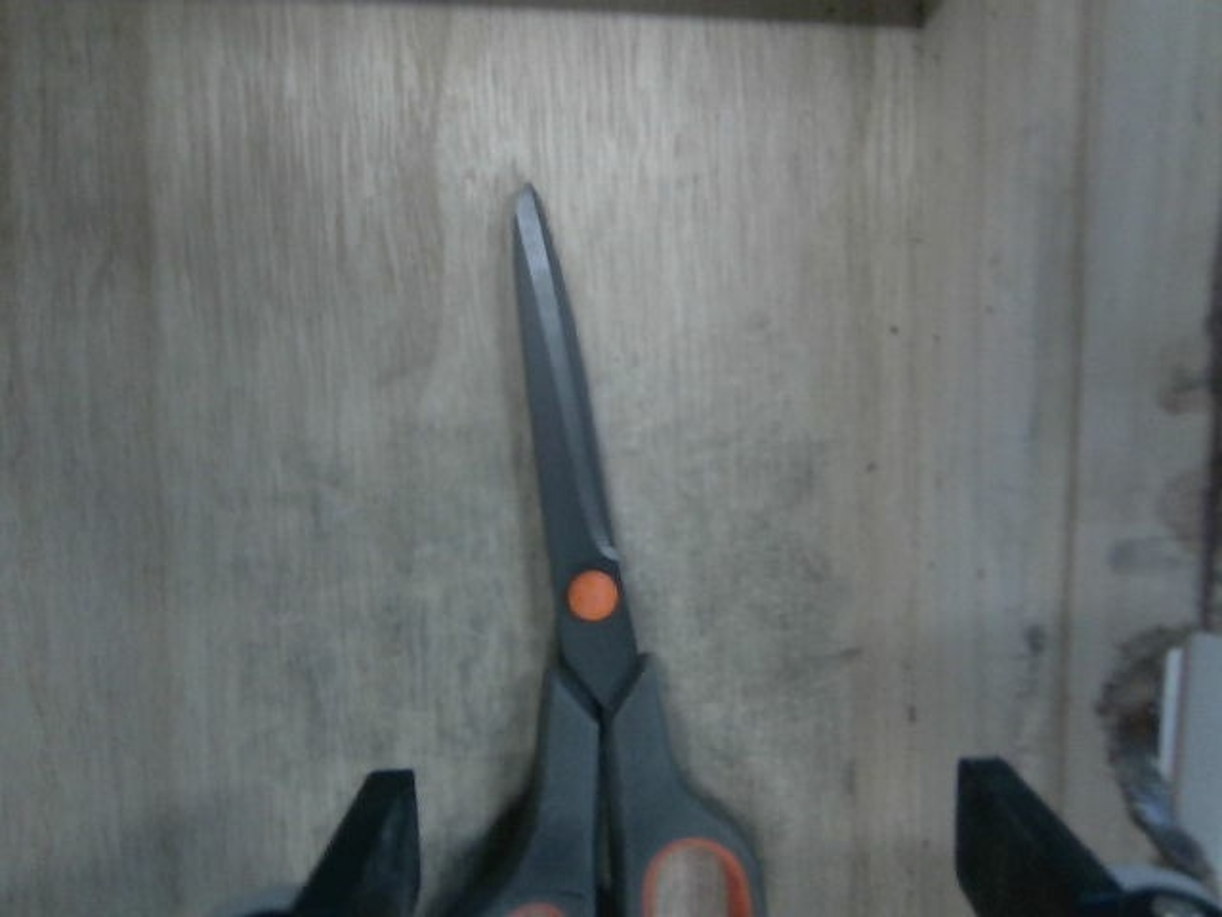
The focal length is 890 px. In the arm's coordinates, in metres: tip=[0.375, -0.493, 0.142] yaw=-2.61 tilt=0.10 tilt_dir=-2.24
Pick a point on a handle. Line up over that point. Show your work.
Handle: pixel (659, 820)
Going straight down, the gripper lands at: (659, 725)
Error right in the image ≈ -0.001 m
Error up in the image ≈ -0.020 m
Image right, in the arm's axes = (cos(yaw), sin(yaw)) = (cos(-2.61), sin(-2.61)) = (-0.862, -0.507)
Image up, in the arm's axes = (-sin(yaw), cos(yaw)) = (0.507, -0.862)
Move = error right × image right + error up × image up = -0.001 × (-0.862, -0.507) + (-0.020) × (0.507, -0.862) = (-0.009, 0.018) m
Goal = tip + move = (0.375, -0.493) + (-0.009, 0.018) = (0.366, -0.475) m
Distance to move = √((-0.009)² + 0.018²) = 0.02012 m
Lined up to begin with (within 0.02 m)? 0.02012 ≥ 0.02, so no
